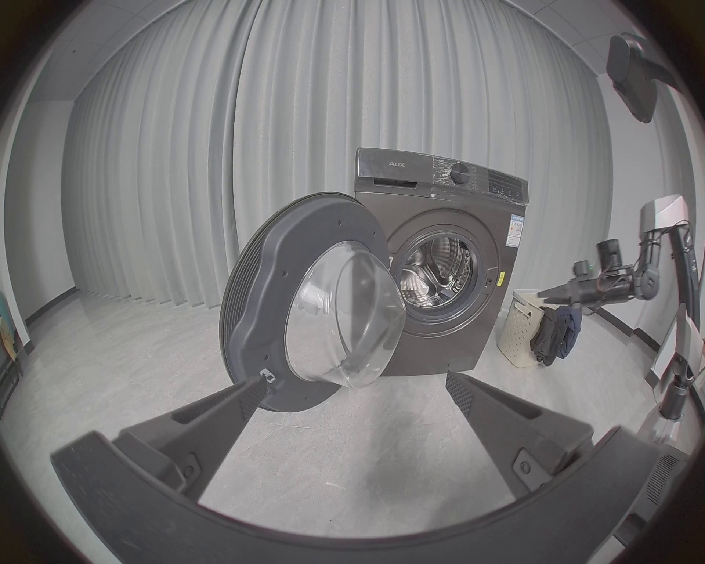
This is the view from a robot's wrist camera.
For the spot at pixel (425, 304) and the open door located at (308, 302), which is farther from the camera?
The spot at pixel (425, 304).
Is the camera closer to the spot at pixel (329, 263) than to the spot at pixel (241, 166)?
Yes.
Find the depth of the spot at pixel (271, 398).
26.2 centimetres.
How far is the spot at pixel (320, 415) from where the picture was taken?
59.3 centimetres.
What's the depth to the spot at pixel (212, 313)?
115.5 centimetres.
